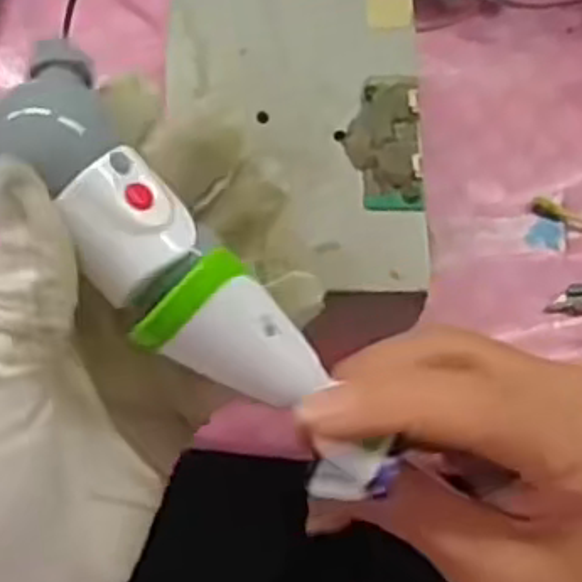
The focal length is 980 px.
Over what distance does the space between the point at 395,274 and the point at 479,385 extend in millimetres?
86

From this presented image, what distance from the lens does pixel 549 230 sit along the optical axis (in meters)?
0.391

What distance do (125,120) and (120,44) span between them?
0.536ft

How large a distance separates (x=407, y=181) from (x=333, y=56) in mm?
56

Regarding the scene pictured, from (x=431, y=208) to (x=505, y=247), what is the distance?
1.30 inches

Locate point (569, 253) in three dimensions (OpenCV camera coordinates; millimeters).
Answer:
(110, -15, 389)

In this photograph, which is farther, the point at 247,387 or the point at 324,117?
the point at 324,117

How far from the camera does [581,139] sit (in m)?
0.406

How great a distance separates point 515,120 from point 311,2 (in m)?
0.106

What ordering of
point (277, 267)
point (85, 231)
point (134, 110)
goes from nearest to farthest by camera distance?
1. point (85, 231)
2. point (134, 110)
3. point (277, 267)

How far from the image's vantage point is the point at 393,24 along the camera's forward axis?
0.356 meters

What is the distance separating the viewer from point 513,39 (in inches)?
16.58

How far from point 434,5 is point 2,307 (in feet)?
0.851

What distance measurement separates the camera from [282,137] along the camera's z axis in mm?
342

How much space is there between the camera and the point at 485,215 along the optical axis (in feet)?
1.291

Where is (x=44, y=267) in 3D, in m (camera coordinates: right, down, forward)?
(-0.057, -0.006, 0.226)

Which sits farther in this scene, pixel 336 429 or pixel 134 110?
pixel 134 110

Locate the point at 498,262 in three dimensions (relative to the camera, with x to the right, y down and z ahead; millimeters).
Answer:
(82, -12, 388)

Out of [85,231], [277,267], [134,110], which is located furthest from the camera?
[277,267]

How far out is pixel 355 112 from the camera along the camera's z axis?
0.344 metres

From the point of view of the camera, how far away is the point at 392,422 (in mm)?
239

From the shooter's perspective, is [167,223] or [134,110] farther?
[134,110]

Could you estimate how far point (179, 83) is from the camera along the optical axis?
13.66 inches
